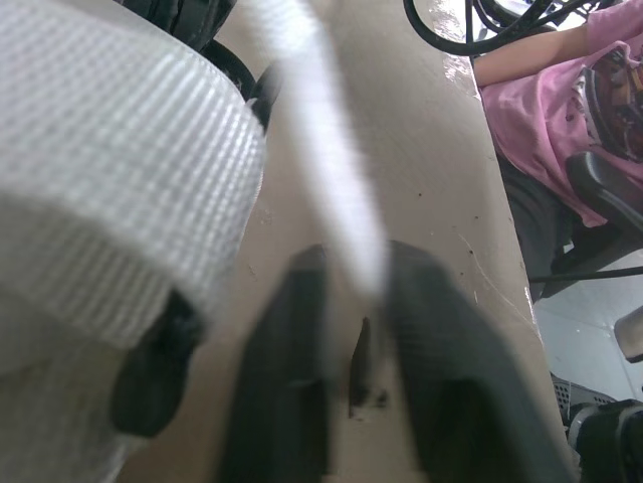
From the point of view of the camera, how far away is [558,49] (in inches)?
30.74

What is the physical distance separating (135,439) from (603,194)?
625mm

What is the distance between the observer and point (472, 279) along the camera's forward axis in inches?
6.11

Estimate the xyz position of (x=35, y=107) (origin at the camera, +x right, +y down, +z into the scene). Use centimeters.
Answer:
(-4.1, -1.9, 5.6)

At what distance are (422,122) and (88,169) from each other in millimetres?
181

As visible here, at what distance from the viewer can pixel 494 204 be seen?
0.188 metres

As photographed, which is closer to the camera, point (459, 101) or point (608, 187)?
point (459, 101)

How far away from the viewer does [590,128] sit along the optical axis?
699 mm

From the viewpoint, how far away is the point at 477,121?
22.7 centimetres

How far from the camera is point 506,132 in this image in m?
0.760

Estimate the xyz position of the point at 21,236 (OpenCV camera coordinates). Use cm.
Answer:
(-4.2, -0.1, 5.4)

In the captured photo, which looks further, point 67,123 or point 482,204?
point 482,204

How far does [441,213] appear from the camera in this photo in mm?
172

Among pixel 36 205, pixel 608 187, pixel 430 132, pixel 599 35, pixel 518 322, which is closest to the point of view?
pixel 36 205

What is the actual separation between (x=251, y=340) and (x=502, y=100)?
2.783ft

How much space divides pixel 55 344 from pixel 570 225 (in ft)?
2.701

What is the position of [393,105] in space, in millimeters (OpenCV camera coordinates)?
(37, -70, 204)

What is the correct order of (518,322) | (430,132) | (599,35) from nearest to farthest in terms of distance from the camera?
(518,322)
(430,132)
(599,35)

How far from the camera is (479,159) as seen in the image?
0.673 feet

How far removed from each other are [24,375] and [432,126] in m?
0.198

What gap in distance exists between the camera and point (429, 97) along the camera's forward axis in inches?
8.86

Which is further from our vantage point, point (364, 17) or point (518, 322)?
point (364, 17)
